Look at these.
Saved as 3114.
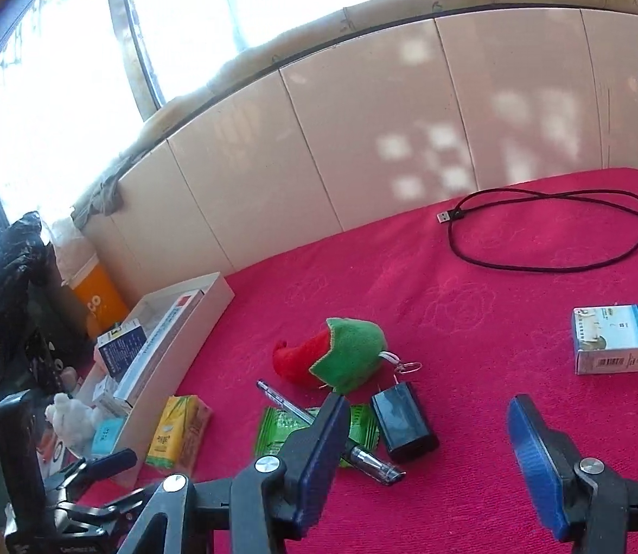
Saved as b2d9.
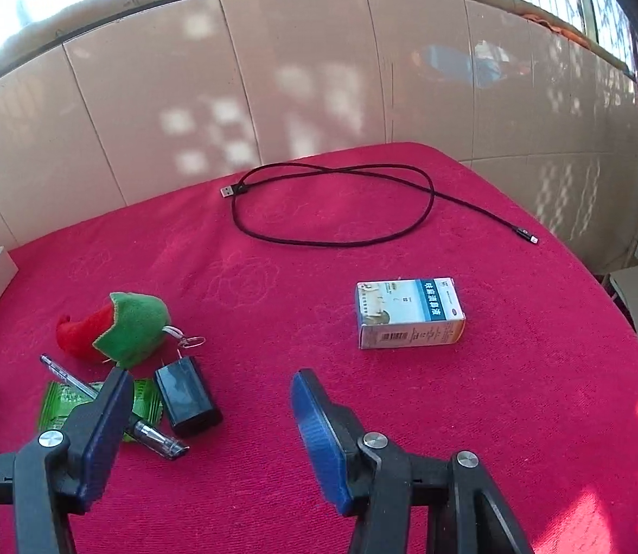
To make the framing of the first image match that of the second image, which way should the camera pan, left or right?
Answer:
right
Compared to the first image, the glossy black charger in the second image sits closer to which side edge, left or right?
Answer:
left
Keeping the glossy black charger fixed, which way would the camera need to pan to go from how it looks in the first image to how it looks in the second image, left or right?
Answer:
right
